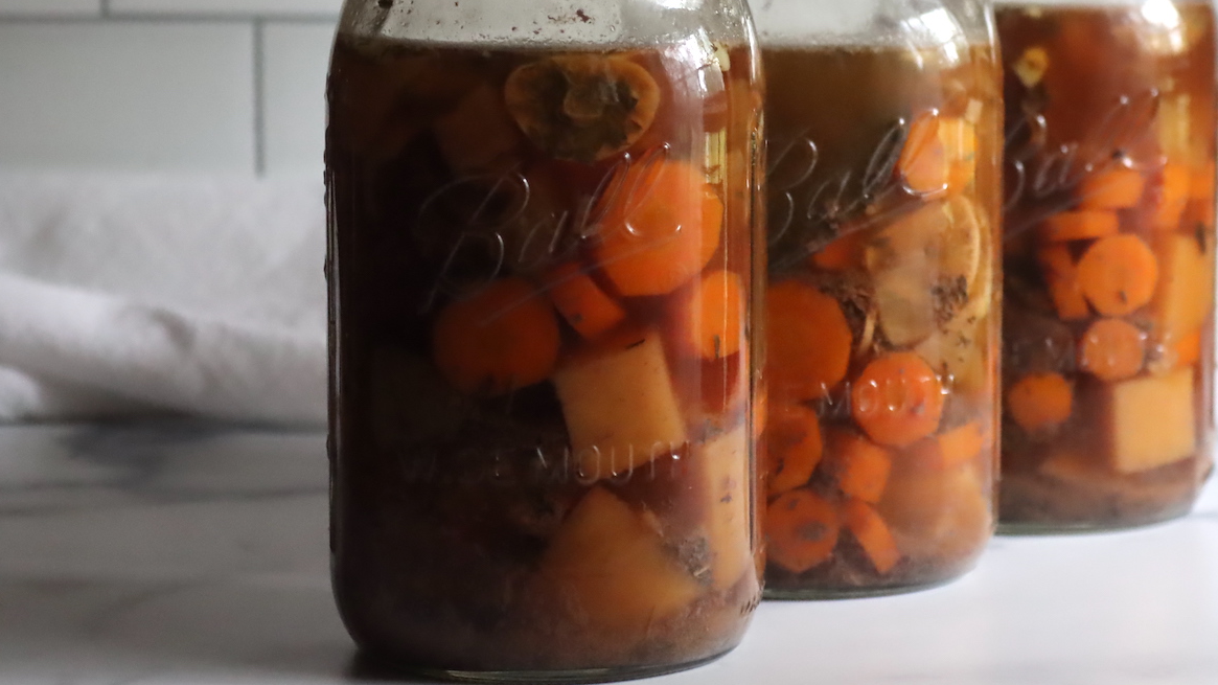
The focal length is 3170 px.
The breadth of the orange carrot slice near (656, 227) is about 1.1in.
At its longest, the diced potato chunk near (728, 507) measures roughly 1.3in.
